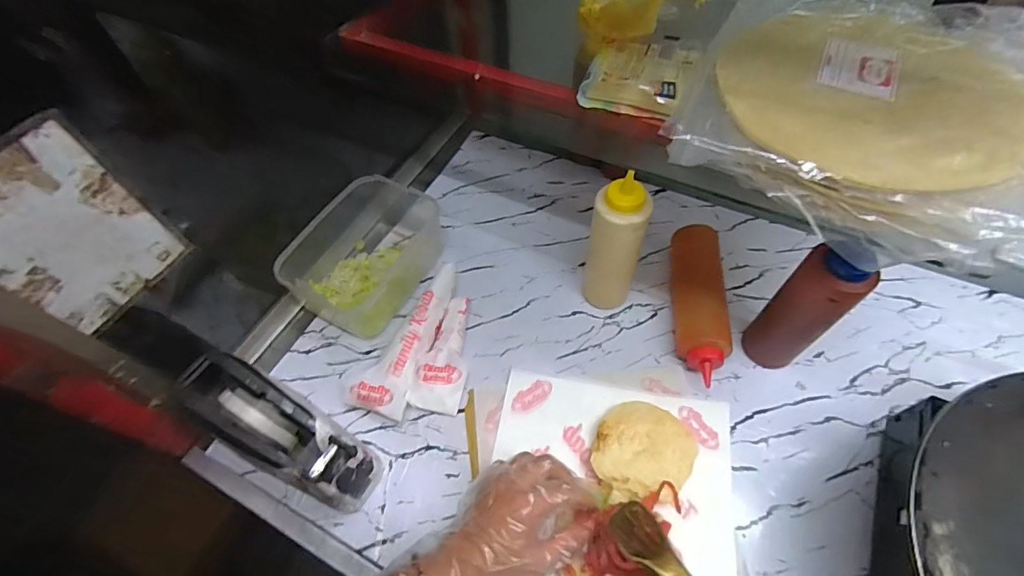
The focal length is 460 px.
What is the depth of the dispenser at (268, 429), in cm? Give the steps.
Opposite edges: (183, 371), (370, 494)
True span: about 23.1 cm
Apparent span = sqrt((370 - 183)^2 + (494 - 371)^2) = 224 px
Depth = focal length * true span / apparent span = 460 * 23.1 / 224 = 47.4 cm
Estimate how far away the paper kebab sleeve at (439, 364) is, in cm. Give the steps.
Opposite edges: (468, 298), (429, 411)
True span: about 14.6 cm
Apparent span = sqrt((468 - 429)^2 + (411 - 298)^2) = 120 px
Depth = focal length * true span / apparent span = 460 * 14.6 / 120 = 56.0 cm
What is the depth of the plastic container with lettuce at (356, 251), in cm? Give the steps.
Opposite edges: (416, 189), (315, 315)
True span: about 21.9 cm
Apparent span = sqrt((416 - 315)^2 + (315 - 189)^2) = 161 px
Depth = focal length * true span / apparent span = 460 * 21.9 / 161 = 62.6 cm
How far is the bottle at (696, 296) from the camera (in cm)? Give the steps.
Opposite edges: (693, 224), (706, 387)
True span: about 20.1 cm
Apparent span = sqrt((706 - 693)^2 + (387 - 224)^2) = 164 px
Depth = focal length * true span / apparent span = 460 * 20.1 / 164 = 56.4 cm
